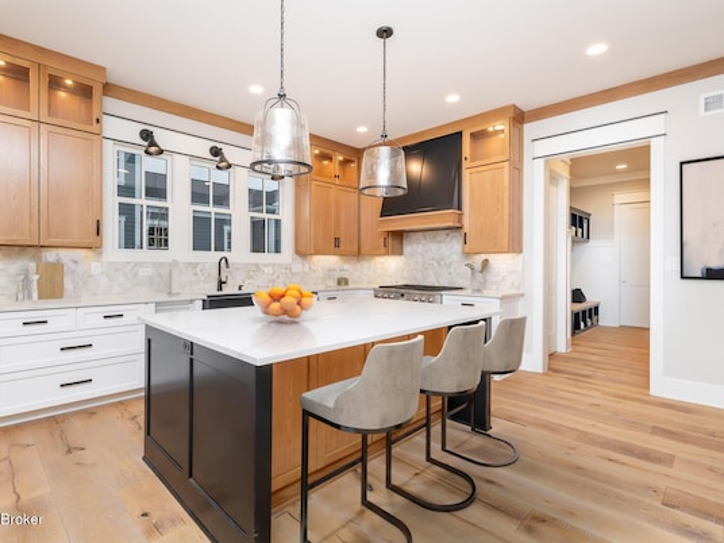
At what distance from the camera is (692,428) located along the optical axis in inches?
120

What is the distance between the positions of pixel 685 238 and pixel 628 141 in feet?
3.43

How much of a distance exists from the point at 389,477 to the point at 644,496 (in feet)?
4.33

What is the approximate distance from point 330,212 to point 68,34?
3.27 meters

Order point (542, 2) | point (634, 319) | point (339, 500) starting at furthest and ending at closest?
1. point (634, 319)
2. point (542, 2)
3. point (339, 500)

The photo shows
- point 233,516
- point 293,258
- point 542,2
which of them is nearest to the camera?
point 233,516

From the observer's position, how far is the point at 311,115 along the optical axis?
4.52m

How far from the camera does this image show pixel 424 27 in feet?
9.48

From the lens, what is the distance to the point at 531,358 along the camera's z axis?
456 centimetres

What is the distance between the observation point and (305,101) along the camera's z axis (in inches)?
163

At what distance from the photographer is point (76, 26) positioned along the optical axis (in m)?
2.70

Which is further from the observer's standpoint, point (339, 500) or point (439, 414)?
point (439, 414)

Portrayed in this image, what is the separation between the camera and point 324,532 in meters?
1.75

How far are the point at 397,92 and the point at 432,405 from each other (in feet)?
9.76

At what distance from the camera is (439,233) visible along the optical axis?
555cm

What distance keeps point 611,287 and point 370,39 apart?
7.04 meters

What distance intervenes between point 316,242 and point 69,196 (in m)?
2.77

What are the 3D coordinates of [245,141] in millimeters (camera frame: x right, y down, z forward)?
(-1431, -1584, 4695)

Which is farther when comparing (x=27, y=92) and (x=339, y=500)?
(x=27, y=92)

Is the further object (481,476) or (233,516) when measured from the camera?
(481,476)

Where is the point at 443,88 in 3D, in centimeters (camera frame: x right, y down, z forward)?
(79, -179, 393)

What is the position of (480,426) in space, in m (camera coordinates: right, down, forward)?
(0.85, 1.12, 2.93)

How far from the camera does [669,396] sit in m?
3.74
